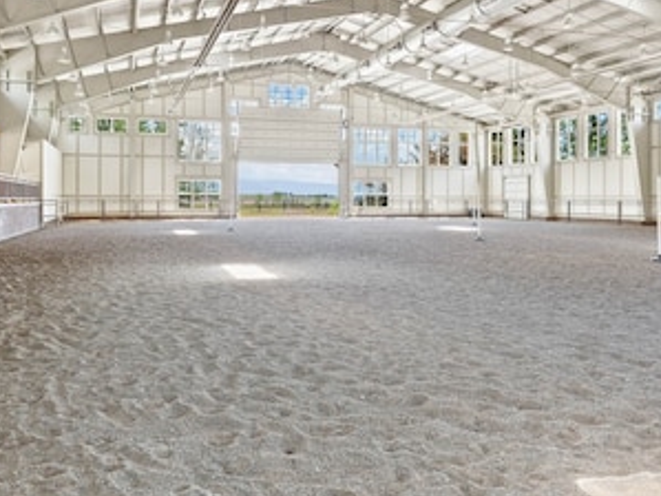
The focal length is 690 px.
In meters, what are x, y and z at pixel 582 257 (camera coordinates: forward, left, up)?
(15.37, -5.58, -0.19)

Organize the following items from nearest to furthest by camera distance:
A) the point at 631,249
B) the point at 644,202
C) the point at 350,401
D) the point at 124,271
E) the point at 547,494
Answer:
the point at 547,494 < the point at 350,401 < the point at 124,271 < the point at 631,249 < the point at 644,202

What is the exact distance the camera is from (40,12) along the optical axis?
18.5 m

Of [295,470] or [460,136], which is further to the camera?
[460,136]

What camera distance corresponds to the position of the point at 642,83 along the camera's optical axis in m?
32.7

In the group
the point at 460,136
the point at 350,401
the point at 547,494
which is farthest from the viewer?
the point at 460,136

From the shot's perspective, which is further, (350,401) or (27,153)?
(27,153)

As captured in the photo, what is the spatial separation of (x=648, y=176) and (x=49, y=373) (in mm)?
33282

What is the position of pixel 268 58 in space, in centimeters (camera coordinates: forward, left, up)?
(3507, 321, 983)

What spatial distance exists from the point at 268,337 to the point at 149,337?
3.70 ft

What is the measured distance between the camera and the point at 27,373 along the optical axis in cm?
530

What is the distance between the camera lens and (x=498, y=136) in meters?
45.7

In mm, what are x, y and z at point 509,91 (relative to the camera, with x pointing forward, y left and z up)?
(38777, -10189, 8934)

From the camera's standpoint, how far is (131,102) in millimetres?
38994

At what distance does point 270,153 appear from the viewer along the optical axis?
42536mm

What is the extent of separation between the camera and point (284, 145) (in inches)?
1682

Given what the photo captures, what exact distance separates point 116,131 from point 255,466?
38.4 meters

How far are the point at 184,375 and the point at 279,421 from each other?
51.8 inches

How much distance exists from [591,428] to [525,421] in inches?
14.5

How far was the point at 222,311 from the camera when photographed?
26.6 feet

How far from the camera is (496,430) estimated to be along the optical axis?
4.03 m

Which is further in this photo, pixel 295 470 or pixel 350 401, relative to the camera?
pixel 350 401

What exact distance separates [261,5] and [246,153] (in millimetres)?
15599
